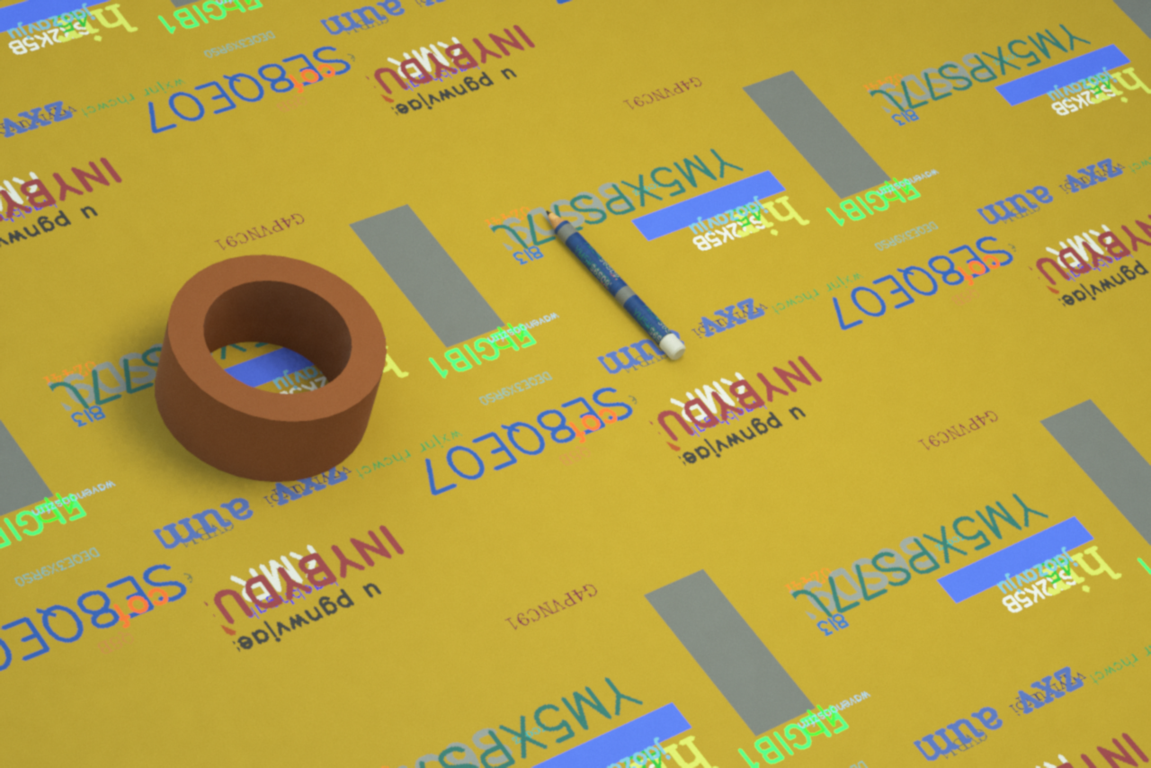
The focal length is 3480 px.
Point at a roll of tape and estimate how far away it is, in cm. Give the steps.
Pixel: (253, 415)
Opposite edges: (163, 344), (376, 392)
Size in pixels = √((376 - 163)² + (392 - 344)²) = 218 px
Actual size ≈ 10.9 cm
Distance from the camera = focal length × actual size / size in pixels = 3480 × 10.9 / 218 = 174.0 cm
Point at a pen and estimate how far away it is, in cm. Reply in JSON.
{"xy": [617, 287], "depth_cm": 189.1}
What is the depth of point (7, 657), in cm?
164.9
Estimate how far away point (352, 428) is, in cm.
175.7
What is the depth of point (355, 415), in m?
1.750
